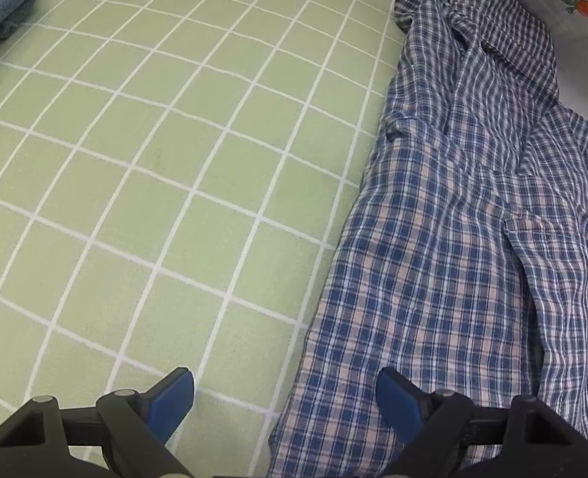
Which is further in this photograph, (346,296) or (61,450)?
(346,296)

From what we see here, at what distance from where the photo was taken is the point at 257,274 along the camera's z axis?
0.607 ft

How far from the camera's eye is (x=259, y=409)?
0.160 metres

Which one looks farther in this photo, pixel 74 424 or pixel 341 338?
pixel 341 338

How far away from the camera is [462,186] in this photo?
213 mm

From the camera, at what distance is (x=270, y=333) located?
176 mm

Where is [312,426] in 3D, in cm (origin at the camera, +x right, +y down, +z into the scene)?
(0.9, 8.3, 15.2)

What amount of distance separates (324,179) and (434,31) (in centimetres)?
18.1

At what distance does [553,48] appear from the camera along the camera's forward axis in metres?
0.327

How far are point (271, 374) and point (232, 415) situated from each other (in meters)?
0.027

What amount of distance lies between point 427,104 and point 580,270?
154 millimetres

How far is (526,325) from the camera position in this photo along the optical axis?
195mm

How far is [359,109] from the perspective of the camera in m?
0.253

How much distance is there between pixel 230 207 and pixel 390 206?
0.085 meters

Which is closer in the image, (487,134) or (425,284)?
(425,284)

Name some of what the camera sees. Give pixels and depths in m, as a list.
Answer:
- green grid sheet (135, 171): 0.186 m

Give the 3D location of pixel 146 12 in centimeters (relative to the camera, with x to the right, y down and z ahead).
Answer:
(-11.1, -18.0, 23.7)

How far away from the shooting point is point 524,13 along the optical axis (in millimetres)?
318
